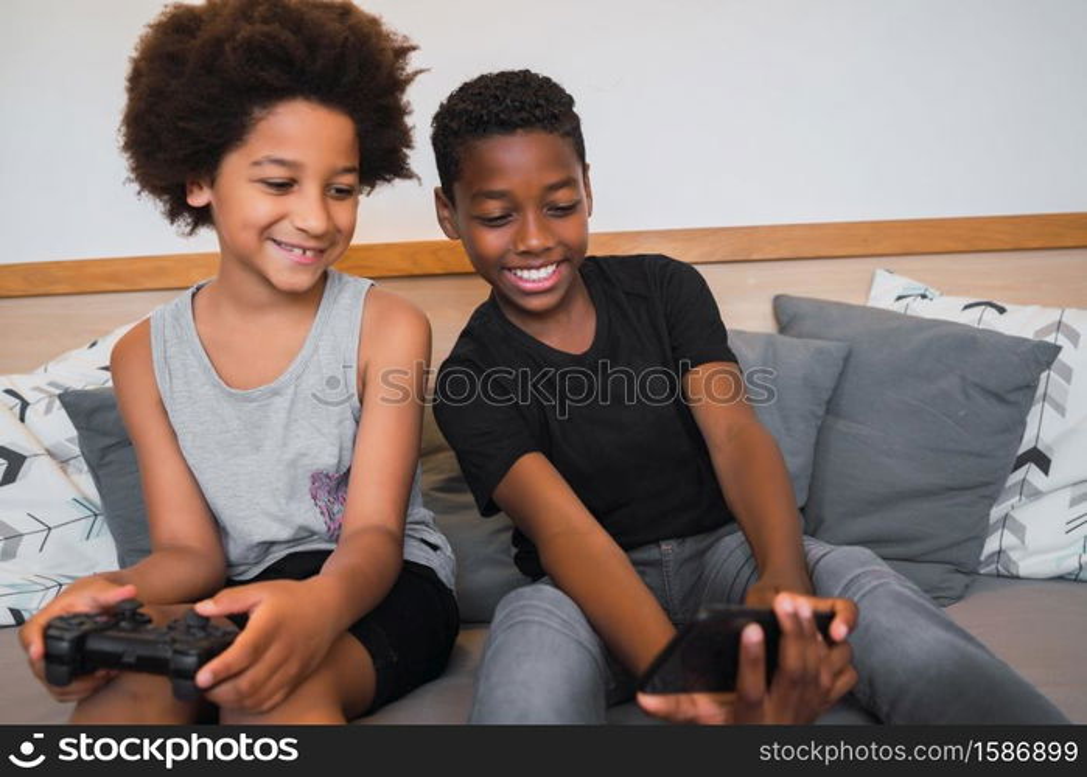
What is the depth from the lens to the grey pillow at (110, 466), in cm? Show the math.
Edge pixels: (83, 388), (144, 557)
Physical size parallel to the image plane ≈ 23.2 cm
Size in the image = √((144 − 83)² + (557 − 388)²) = 180 px
Focal length ≈ 1000 px
Distance = focal length × physical size ÷ size in the image = 1000 × 23.2 ÷ 180 = 128.9 cm
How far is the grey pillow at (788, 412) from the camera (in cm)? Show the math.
Edge pixels: (800, 339), (800, 508)
Physical size parallel to the image plane ≈ 22.1 cm
Size in the image = 508 − 339 = 169 px
Distance = focal length × physical size ÷ size in the image = 1000 × 22.1 ÷ 169 = 130.8 cm
